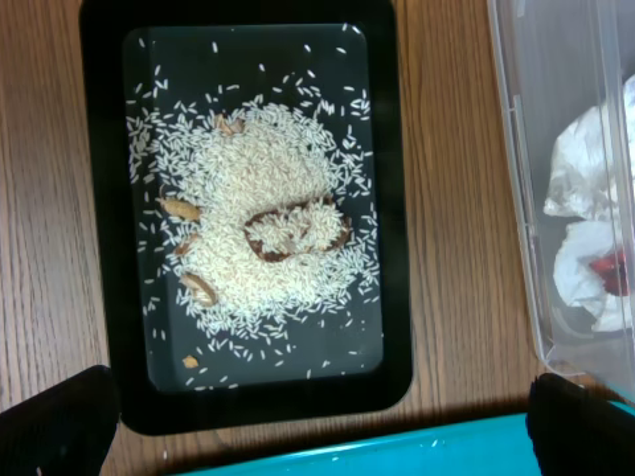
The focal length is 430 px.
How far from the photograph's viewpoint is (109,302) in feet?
0.945

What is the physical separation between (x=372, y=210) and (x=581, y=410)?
237 millimetres

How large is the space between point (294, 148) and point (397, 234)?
9.5 cm

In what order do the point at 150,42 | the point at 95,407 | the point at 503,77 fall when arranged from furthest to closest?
1. the point at 503,77
2. the point at 150,42
3. the point at 95,407

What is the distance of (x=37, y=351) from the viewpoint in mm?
289

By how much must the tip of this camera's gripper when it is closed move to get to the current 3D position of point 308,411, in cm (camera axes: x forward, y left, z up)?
(21.0, 0.7, -9.0)

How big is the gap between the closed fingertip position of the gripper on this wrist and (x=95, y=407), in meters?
0.046

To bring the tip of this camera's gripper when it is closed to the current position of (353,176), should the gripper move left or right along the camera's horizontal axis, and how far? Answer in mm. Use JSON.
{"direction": "right", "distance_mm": 25}

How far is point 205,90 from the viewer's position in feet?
0.957

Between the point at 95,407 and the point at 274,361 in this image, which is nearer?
the point at 95,407

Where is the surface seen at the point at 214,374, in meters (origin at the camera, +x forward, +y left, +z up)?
(0.301, 0.072, -0.096)

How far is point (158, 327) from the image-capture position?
11.65 inches

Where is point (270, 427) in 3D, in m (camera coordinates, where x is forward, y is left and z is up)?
(0.307, 0.034, -0.136)

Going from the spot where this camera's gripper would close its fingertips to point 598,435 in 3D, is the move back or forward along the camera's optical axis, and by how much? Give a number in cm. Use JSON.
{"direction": "back", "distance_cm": 2.4}

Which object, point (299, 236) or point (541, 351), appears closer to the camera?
point (299, 236)

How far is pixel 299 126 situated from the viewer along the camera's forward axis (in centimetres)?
29.8

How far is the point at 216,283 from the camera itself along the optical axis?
0.297m

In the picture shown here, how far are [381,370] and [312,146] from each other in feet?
0.556

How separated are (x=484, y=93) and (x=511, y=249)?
0.118 m

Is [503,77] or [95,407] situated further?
[503,77]

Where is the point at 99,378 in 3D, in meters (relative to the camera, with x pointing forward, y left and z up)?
(0.089, 0.045, -0.029)

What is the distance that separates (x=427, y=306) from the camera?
12.45 inches

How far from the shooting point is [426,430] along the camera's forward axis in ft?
1.040

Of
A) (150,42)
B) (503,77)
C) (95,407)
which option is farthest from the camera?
(503,77)

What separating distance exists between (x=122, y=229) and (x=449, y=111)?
24.4 cm

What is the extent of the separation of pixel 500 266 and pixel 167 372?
254mm

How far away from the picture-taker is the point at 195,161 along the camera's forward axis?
0.959 ft
